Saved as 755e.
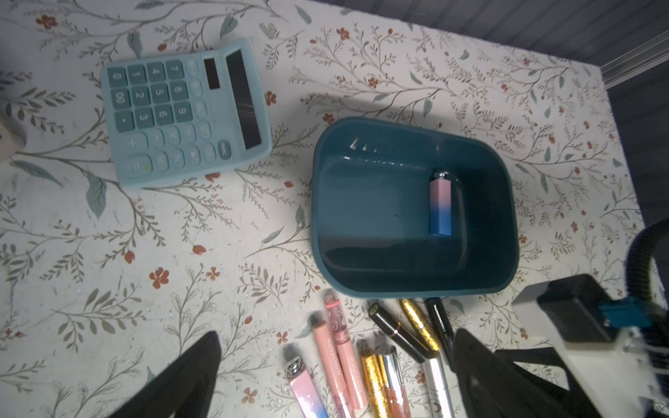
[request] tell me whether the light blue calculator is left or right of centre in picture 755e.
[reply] left
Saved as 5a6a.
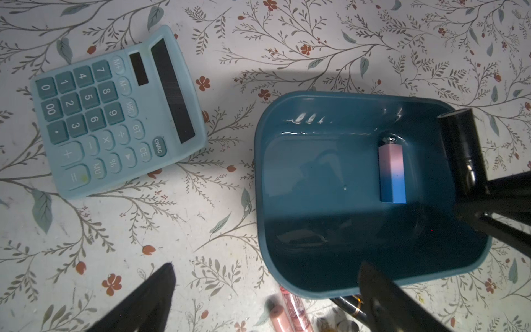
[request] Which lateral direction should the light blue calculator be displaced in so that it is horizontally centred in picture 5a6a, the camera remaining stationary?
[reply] right
